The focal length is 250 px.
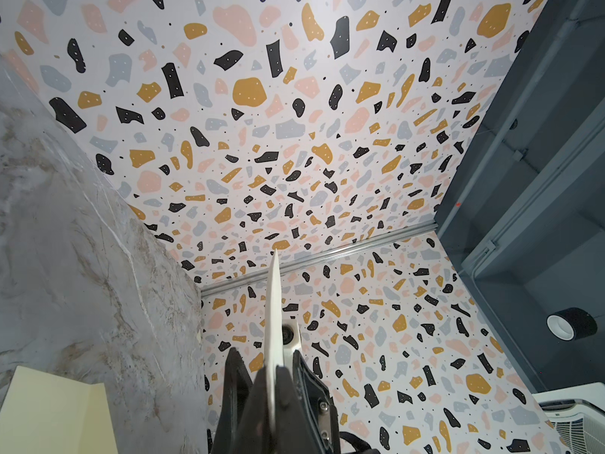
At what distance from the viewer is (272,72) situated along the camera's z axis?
0.484 meters

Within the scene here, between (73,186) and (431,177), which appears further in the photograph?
(431,177)

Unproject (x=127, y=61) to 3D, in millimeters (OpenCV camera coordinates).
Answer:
(-285, -251, 395)

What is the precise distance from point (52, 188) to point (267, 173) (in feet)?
1.387

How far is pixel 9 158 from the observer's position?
0.286 m

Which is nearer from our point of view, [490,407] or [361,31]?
[361,31]

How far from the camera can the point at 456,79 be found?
0.639 metres

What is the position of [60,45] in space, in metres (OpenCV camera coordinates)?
(-0.361, -0.253, 0.352)

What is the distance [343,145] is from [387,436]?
2.478 feet

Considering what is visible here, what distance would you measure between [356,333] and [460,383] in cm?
31.8

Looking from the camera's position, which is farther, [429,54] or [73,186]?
[429,54]

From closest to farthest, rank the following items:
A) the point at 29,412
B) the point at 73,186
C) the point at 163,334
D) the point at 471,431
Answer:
the point at 29,412, the point at 73,186, the point at 163,334, the point at 471,431

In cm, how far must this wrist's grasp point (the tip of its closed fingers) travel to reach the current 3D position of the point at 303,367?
10.5

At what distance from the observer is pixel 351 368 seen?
0.812m

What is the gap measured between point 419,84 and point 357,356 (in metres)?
0.727

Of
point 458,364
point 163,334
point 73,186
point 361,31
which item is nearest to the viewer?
point 73,186

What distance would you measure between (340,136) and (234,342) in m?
0.700

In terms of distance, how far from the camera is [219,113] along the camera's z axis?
1.654ft

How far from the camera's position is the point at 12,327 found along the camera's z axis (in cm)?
23.9

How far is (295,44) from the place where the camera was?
0.464 m

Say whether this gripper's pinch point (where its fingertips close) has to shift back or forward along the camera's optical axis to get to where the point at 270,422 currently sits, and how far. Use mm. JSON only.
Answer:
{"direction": "back", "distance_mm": 20}

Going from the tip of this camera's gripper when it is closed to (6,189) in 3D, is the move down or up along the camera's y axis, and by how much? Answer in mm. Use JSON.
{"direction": "up", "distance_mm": 99}

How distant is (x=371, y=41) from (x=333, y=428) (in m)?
0.575

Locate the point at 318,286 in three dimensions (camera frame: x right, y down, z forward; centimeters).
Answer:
(5.5, 21.1, 96.0)

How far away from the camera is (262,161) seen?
24.44 inches

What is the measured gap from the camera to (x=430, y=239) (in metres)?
1.050

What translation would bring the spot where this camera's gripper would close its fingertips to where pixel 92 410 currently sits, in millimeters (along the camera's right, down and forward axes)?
(-279, 181, 218)
